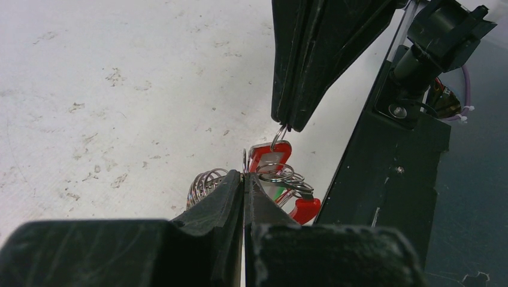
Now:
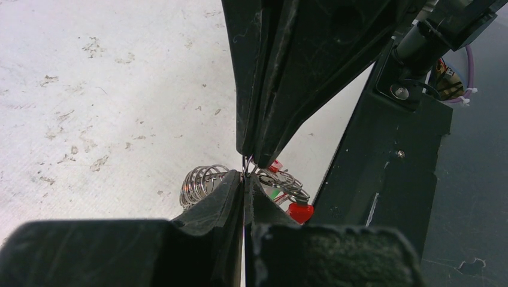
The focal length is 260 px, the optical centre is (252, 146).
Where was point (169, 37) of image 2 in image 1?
[182, 66]
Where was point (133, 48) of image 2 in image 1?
[150, 77]
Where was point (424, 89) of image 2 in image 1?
[422, 108]
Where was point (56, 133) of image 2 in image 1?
[82, 154]
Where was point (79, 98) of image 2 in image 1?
[102, 122]
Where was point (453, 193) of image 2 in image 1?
[453, 207]
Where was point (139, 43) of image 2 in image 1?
[156, 72]
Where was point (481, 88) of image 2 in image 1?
[478, 106]
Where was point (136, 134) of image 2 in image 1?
[152, 154]
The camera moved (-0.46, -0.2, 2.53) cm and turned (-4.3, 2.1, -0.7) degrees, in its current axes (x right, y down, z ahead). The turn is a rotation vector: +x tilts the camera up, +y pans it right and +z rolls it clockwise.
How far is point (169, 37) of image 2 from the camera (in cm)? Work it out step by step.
Same point in image 1: (182, 66)
Lens distortion: small
With the camera's turn undone = (182, 66) rotated by (4.3, -2.1, 0.7) degrees = (171, 42)
Shift in y = 42 - 37 = 5 px, too small to triangulate
Estimated depth ≈ 37.3 cm
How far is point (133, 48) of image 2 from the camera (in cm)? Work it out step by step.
Same point in image 1: (150, 77)
Lens distortion: small
With the camera's turn undone = (150, 77) rotated by (4.3, -2.1, 0.7) degrees = (137, 53)
Shift in y = 53 - 48 = 5 px, too small to triangulate
Estimated depth ≈ 35.5 cm
